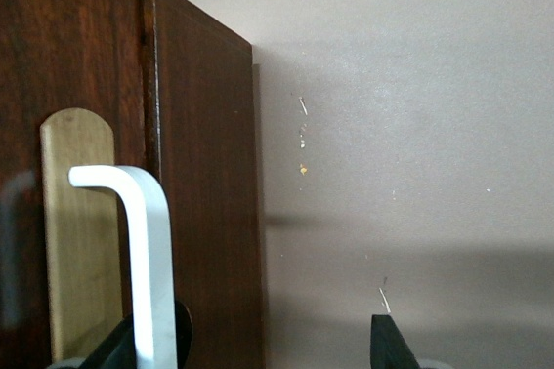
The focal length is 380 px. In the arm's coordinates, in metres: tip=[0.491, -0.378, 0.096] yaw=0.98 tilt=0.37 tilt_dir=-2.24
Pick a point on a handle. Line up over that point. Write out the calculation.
Handle: pixel (151, 265)
Going straight down, the gripper lands at: (325, 261)
Gap right in the picture ≈ -0.016 m
Gap up in the picture ≈ 0.038 m
Picture right, in the arm's axes = (cos(yaw), sin(yaw)) = (cos(0.98), sin(0.98)) = (0.557, 0.830)
Picture up, in the arm's axes = (-sin(yaw), cos(yaw)) = (-0.830, 0.557)
Move = gap right · picture right + gap up · picture up = -0.016 · (0.557, 0.830) + 0.038 · (-0.830, 0.557) = (-0.040, 0.008) m
New position = tip + move = (0.491, -0.378) + (-0.040, 0.008) = (0.451, -0.370) m
Length of the move = √((-0.040)² + 0.008²) = 0.041 m
Lined up before the move (within 0.02 m)? 0.041 ≥ 0.02, so no
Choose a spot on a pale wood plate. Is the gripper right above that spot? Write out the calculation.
Pale wood plate: pixel (77, 235)
Going straight down, the gripper lands at: (325, 261)
Gap right in the picture ≈ -0.046 m
Gap up in the picture ≈ 0.046 m
Picture right, in the arm's axes = (cos(yaw), sin(yaw)) = (cos(0.98), sin(0.98)) = (0.557, 0.830)
Picture up, in the arm's axes = (-sin(yaw), cos(yaw)) = (-0.830, 0.557)
Move = gap right · picture right + gap up · picture up = -0.046 · (0.557, 0.830) + 0.046 · (-0.830, 0.557) = (-0.064, -0.013) m
New position = tip + move = (0.491, -0.378) + (-0.064, -0.013) = (0.427, -0.391) m
Length of the move = √((-0.064)² + (-0.013)²) = 0.065 m
Lined up (within 0.02 m)? 0.065 ≥ 0.02, so no
